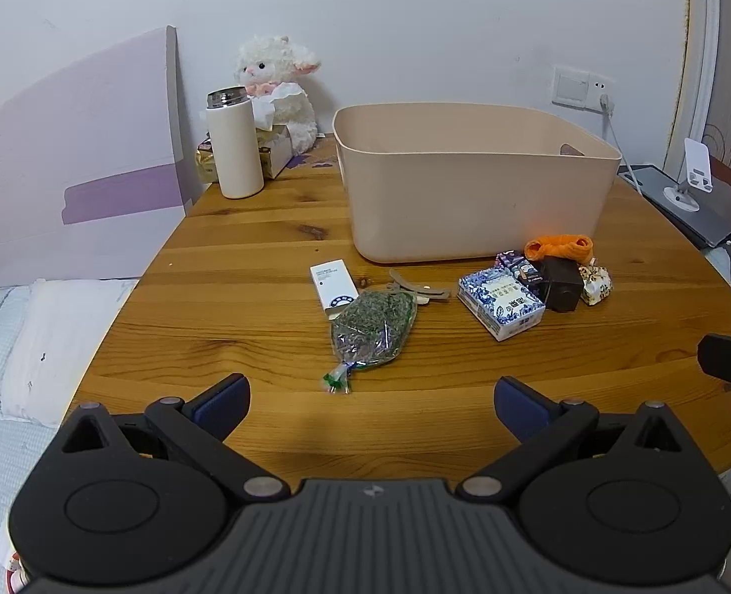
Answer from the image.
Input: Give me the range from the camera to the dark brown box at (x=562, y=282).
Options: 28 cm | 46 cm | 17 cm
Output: 28 cm
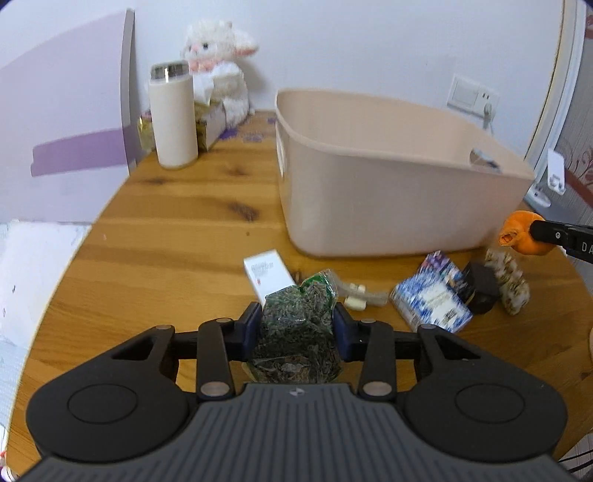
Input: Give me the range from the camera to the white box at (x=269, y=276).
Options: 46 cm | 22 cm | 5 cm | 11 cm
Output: 22 cm
